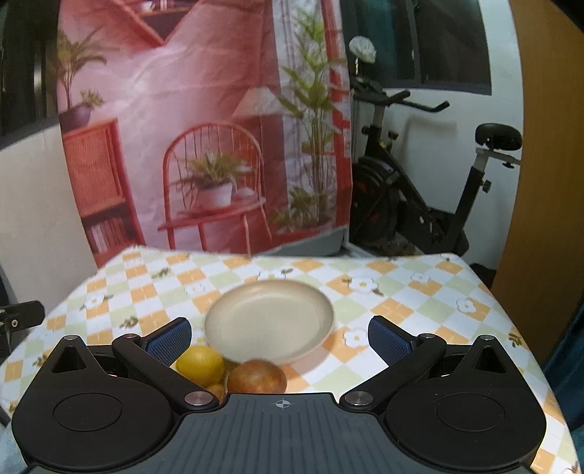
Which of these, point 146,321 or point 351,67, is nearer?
point 146,321

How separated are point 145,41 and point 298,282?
94.7 centimetres

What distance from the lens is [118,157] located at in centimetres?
77.0

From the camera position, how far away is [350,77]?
114.6cm

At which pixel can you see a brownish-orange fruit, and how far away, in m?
(257,377), 0.265 m

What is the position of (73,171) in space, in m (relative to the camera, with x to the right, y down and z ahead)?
(-0.696, -0.283, 0.691)

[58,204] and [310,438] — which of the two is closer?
[310,438]

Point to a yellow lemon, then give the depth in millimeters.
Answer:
(200, 364), 300 millimeters

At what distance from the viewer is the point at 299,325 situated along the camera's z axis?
410 mm

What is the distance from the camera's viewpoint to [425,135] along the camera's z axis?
48.69 inches

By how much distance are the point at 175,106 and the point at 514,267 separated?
3.980 feet

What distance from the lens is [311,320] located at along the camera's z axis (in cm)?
41.5

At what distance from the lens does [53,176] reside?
0.863m

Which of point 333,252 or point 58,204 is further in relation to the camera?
point 333,252

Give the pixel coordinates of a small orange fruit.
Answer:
[215,390]

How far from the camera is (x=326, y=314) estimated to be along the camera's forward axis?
409 millimetres

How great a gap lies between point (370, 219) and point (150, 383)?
4.878 ft

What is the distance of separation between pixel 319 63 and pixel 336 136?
373 millimetres

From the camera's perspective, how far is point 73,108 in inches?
23.82

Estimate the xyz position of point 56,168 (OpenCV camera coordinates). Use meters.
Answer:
(-0.994, -0.385, 0.860)
